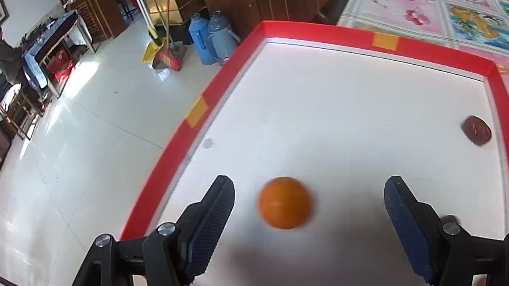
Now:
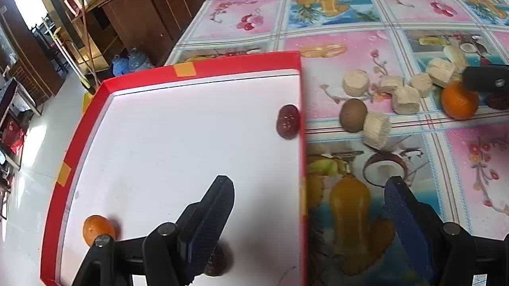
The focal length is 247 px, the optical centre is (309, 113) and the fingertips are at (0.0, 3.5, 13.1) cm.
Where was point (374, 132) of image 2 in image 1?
out of view
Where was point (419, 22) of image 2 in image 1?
out of view
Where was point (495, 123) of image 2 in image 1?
out of view
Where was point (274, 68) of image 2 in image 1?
[469, 69]
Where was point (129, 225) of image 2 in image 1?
[325, 196]
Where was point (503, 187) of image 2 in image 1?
out of view
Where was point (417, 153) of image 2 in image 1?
out of view
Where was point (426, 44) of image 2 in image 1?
out of view
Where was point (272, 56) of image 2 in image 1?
[472, 59]
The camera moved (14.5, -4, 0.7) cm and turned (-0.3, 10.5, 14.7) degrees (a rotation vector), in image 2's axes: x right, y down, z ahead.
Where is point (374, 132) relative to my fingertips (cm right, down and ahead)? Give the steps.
Match in image 1: out of view, so can't triangulate
Depth ~ 17.3 cm
Right of the camera = (x - centre x) * depth / focal length = (374 - 309) * 17.3 / 247 = 4.6 cm
Down from the camera = (y - centre y) * depth / focal length = (132 - 113) * 17.3 / 247 = 1.3 cm
From the fingertips = (right, down, depth) - fingertips = (4.6, 1.3, 17.3) - (0.0, 3.5, 13.1) = (4.6, -2.2, 4.2) cm
Between the fingers? no
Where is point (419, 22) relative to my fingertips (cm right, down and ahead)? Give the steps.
Match in image 1: out of view, so can't triangulate
Depth ~ 29.2 cm
Right of the camera ~ 14.7 cm
Down from the camera ~ -12.2 cm
From the fingertips = (right, down, depth) - fingertips = (14.7, -12.2, 29.2) - (0.0, 3.5, 13.1) = (14.7, -15.7, 16.1) cm
Between the fingers? no
